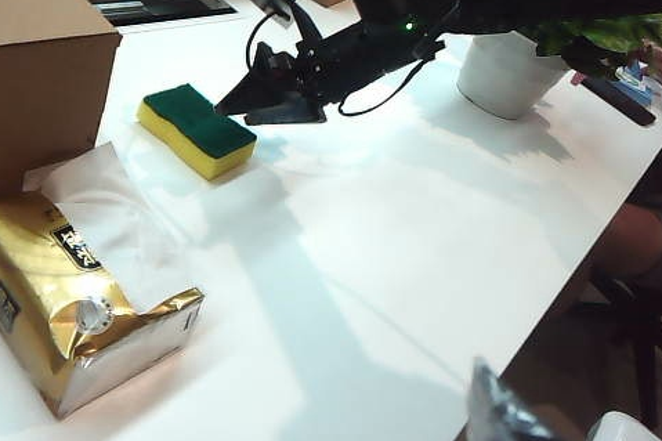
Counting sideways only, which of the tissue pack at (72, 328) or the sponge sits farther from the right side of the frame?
the tissue pack
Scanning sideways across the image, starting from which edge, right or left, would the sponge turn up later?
right
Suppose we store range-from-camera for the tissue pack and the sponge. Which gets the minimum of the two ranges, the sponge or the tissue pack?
the tissue pack
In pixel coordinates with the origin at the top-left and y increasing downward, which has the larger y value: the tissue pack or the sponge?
the tissue pack
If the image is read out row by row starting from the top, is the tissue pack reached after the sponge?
yes
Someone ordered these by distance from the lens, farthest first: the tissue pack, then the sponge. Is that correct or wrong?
wrong
